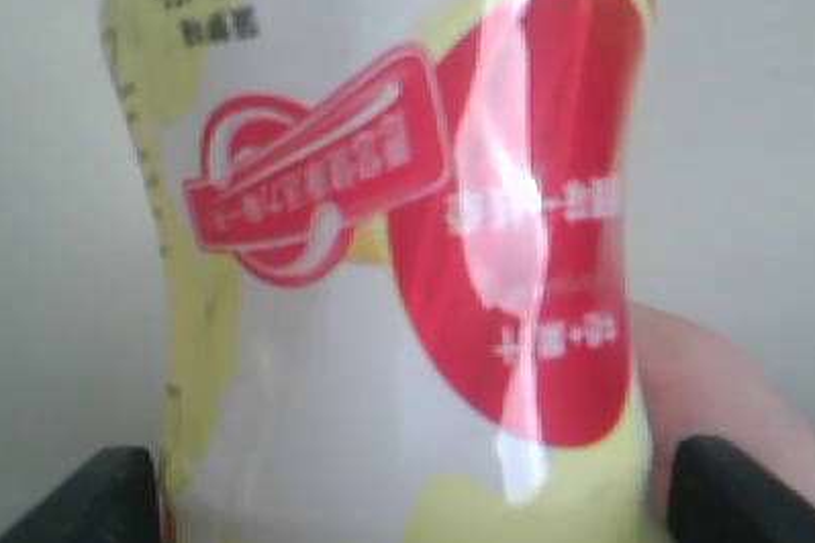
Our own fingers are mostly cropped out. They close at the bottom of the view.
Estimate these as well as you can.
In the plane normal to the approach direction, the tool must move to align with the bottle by 0.3cm left and 6.2cm up.
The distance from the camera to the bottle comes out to 8.6cm.
